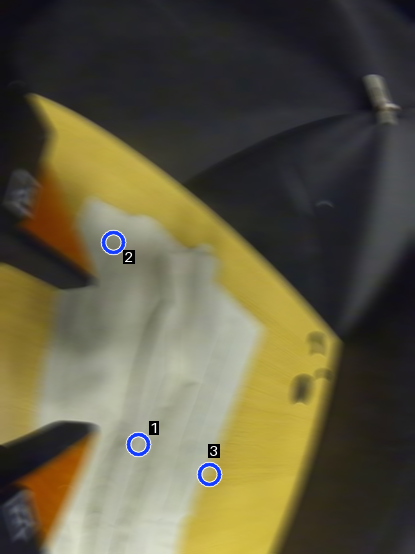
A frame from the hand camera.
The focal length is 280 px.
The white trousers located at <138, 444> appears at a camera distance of 21cm.
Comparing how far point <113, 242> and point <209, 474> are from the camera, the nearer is point <113, 242>.
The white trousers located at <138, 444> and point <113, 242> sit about 18cm from each other.
